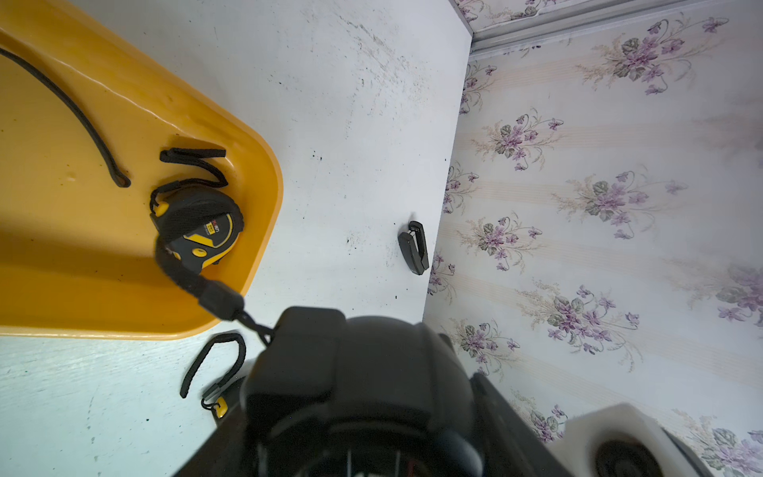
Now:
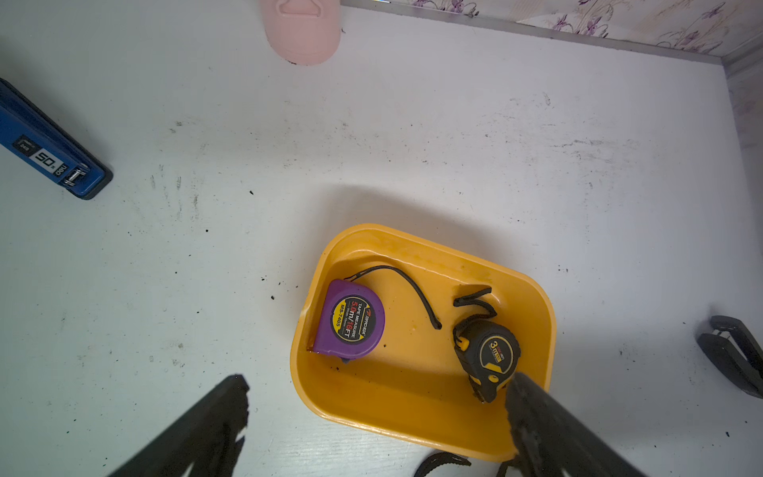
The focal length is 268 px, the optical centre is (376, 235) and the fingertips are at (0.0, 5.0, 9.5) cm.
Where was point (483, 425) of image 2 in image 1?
[177, 303]
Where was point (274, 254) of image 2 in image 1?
out of view
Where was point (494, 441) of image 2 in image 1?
[187, 316]
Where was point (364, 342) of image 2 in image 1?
out of view
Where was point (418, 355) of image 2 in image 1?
[78, 219]
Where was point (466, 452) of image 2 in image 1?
[141, 336]
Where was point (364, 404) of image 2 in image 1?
out of view
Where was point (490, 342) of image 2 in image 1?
[203, 211]
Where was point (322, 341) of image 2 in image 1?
out of view
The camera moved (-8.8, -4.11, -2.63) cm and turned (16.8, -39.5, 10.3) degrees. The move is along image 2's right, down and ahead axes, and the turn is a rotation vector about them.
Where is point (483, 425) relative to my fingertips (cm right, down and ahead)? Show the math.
Match in image 1: (177, 303)
Lens distortion: small
With the camera's turn undone = (177, 303) rotated by (-16.8, 39.5, -10.3) degrees = (401, 391)
Shift in x = 401 - 483 = -82 px
Pixels from centre = 401 - 376 = 25 px
Depth = (focal length · move right - pixels from centre · move ahead) / shift = (268 · (-8.8) - 25 · (-2.63)) / (-82) = (-2358.4 - (-65.75)) / (-82) = -2292.65 / (-82) = 28.0 cm
Right of the camera ≈ 11.2 cm
Down from the camera ≈ 18.7 cm
Offset = (right, down, depth) - fingertips = (11.2, 18.7, 28.0) - (0.0, 5.0, 9.5) = (11.2, 13.7, 18.5) cm
Is that point where the fingertips would close? no
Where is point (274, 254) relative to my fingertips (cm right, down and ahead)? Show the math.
Match in image 1: out of view, so can't triangulate
Estimated depth ≈ 29.8 cm
Right of the camera = (x - centre x) · depth / focal length = (274 - 376) · 29.8 / 268 = -11.3 cm
Down from the camera = (y - centre y) · depth / focal length = (254 - 235) · 29.8 / 268 = 2.1 cm
Offset = (right, down, depth) - fingertips = (-11.3, 2.1, 29.8) - (0.0, 5.0, 9.5) = (-11.3, -2.9, 20.3) cm
Is that point where the fingertips would close? no
